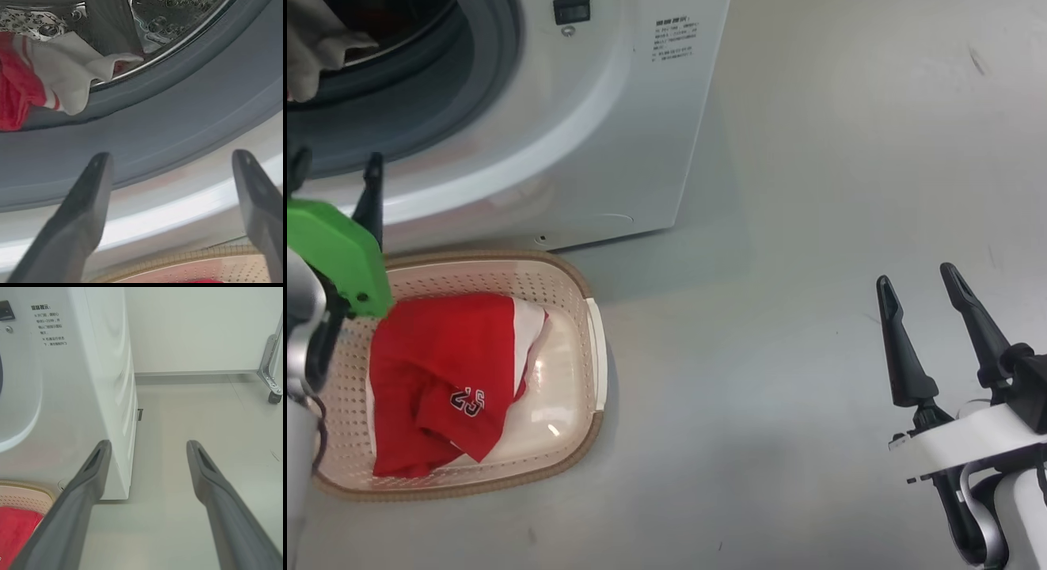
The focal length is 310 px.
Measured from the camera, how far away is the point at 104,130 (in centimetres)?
18.3

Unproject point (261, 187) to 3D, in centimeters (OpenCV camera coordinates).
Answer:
(3.1, 1.2, 7.9)

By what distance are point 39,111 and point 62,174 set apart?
0.05 meters

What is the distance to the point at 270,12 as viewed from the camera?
132mm

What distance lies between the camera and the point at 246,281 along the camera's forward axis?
1.178 ft

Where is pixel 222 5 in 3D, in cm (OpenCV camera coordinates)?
(4.3, -7.2, 15.5)

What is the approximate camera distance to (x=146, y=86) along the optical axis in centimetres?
18.5

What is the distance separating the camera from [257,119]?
15.3 centimetres

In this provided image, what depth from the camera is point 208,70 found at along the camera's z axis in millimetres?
162

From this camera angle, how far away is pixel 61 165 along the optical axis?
0.18 m

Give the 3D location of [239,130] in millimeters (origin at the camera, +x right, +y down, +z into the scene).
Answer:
(51, -5, 158)

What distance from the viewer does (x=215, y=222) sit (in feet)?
0.85

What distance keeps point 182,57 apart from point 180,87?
19mm

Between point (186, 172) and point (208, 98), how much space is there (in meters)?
0.06

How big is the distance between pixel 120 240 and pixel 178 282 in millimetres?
147

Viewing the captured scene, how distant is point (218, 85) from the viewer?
156mm

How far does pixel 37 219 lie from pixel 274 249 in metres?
0.17

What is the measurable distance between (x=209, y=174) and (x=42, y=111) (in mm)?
119
